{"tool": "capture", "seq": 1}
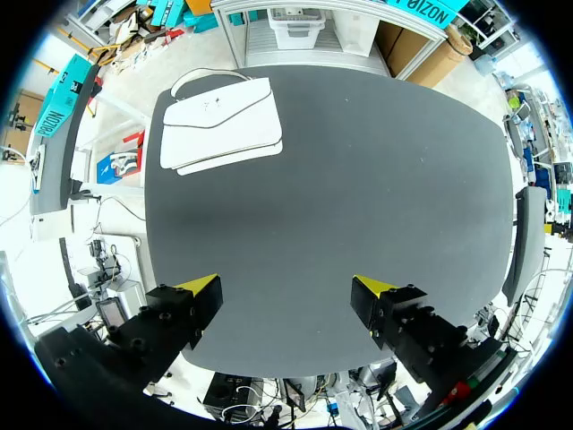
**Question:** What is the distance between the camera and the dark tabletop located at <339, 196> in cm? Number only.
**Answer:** 31.1

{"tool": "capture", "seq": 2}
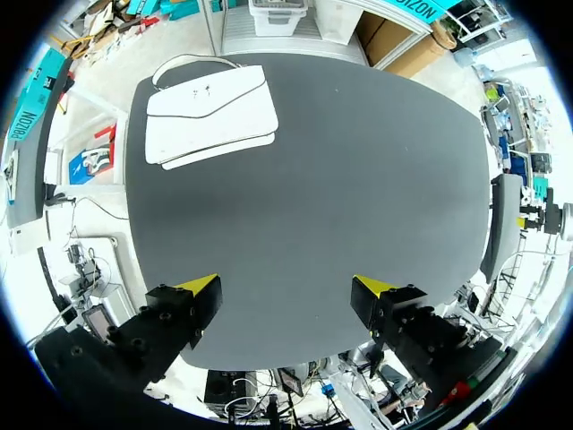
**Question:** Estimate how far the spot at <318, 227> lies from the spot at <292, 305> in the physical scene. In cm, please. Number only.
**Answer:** 15.9

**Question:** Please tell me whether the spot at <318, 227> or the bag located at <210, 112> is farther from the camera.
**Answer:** spot at <318, 227>

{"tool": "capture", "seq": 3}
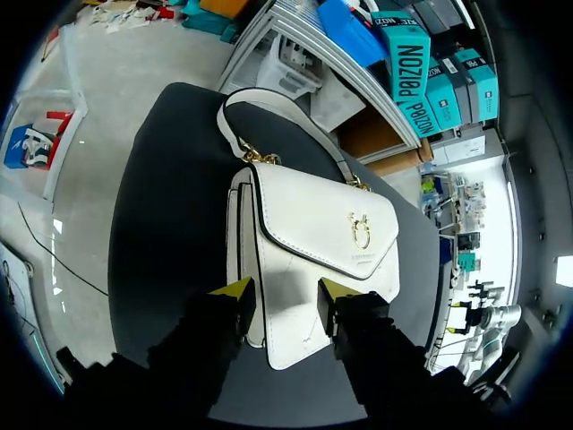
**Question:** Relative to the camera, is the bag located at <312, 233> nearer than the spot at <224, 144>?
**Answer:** Yep

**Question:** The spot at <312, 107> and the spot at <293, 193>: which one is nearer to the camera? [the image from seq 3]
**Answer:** spot at <293, 193>

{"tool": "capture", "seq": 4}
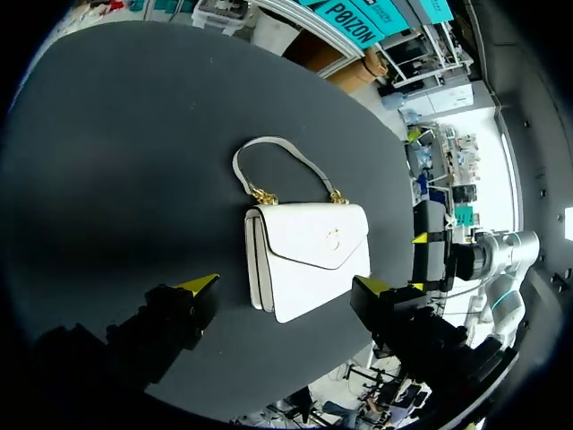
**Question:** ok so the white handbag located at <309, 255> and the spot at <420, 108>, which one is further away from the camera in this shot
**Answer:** spot at <420, 108>

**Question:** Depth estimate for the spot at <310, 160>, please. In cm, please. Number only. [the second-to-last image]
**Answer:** 20.9

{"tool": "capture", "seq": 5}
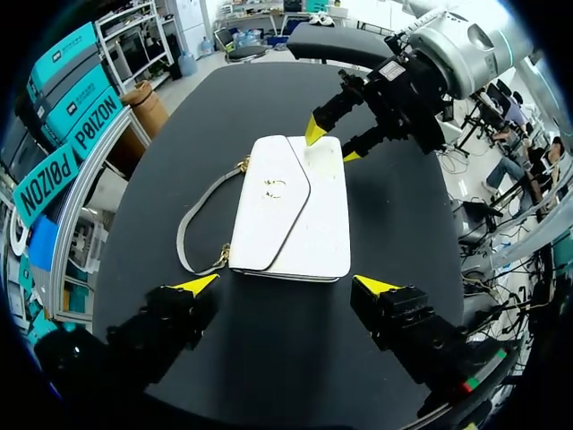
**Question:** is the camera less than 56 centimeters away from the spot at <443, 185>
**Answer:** Yep

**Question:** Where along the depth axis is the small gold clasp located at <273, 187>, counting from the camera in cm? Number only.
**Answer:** 22.7

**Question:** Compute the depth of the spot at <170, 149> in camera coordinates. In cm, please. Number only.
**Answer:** 35.0

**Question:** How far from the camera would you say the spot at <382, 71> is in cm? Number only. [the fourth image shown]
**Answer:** 68.3

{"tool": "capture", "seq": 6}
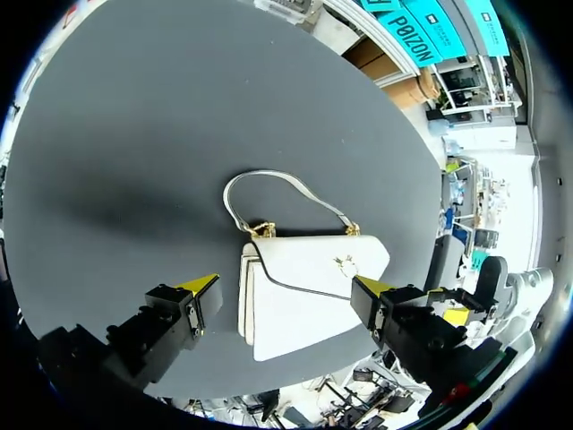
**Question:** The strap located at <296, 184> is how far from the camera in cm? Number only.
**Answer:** 24.1

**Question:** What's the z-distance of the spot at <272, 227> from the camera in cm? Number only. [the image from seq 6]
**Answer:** 21.3

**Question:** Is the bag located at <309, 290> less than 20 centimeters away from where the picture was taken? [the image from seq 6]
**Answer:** Yep

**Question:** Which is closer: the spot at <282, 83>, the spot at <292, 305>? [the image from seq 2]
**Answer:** spot at <282, 83>

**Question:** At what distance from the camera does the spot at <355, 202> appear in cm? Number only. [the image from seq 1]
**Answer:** 31.2

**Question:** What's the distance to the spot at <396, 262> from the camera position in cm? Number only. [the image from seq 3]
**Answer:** 20.0

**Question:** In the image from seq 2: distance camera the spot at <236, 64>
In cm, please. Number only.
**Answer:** 26.6

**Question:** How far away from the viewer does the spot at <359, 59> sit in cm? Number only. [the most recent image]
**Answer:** 97.7

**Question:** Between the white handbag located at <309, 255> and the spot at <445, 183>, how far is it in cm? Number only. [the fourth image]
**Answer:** 502.1

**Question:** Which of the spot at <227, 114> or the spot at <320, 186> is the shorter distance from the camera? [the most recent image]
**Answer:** spot at <227, 114>

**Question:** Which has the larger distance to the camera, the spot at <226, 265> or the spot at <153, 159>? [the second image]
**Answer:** spot at <226, 265>

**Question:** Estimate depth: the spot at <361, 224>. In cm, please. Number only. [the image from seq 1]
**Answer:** 31.3

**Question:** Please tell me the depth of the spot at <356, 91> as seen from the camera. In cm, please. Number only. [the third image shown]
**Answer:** 95.7

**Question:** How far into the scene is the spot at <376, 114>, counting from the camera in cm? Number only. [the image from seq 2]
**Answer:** 31.8

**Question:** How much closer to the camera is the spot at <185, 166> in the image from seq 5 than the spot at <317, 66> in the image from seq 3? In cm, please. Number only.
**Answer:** 54.6

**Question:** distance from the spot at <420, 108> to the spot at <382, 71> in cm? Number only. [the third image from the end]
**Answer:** 398.9

